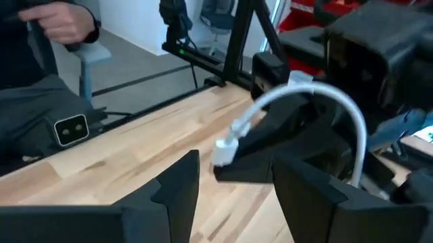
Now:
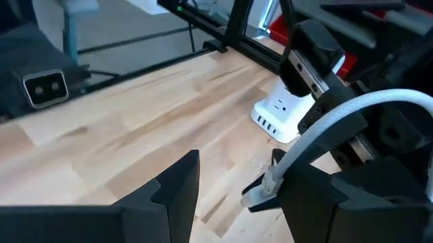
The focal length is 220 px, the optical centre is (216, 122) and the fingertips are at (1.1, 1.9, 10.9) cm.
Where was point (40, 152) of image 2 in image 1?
[66, 184]
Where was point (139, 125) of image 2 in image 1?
[149, 156]
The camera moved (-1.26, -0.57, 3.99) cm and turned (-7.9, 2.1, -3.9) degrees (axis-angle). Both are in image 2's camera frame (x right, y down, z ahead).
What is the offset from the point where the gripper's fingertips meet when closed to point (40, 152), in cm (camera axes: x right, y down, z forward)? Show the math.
Same point in image 1: (66, 184)
Lens distortion: small
Without the rotation = (66, 184) rotated by (7.9, -2.1, 3.9) degrees = (55, 143)
Shift in x = 55 − 40 = 15 px
Pixels from centre = 55 − 216 = -161 px
Depth = (focal length × move right − pixels from centre × move ahead) ÷ shift = (220 × (-1.26) − (-161) × 3.99) ÷ 15 = (-277.2 − (-642.39)) ÷ 15 = 365.19 ÷ 15 = 24.3 cm
Right of the camera ≈ -19.8 cm
Down from the camera ≈ 3.4 cm
Offset = (right, down, depth) − fingertips = (-19.8, 3.4, 24.3) − (1.1, 1.9, 10.9) = (-20.9, 1.5, 13.4) cm
Would the fingertips close on that exact spot? no
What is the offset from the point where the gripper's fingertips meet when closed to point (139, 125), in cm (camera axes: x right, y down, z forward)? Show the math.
Same point in image 1: (149, 156)
Lens distortion: small
Without the rotation = (149, 156) rotated by (7.9, -2.1, 3.9) degrees = (140, 121)
Shift in y = 121 − 125 = -4 px, too small to triangulate
Depth by eye ≈ 30.9 cm
Right of the camera ≈ -11.0 cm
Down from the camera ≈ 0.4 cm
Offset = (right, down, depth) − fingertips = (-11.0, 0.4, 30.9) − (1.1, 1.9, 10.9) = (-12.1, -1.5, 20.0) cm
Would the fingertips close on that exact spot? no
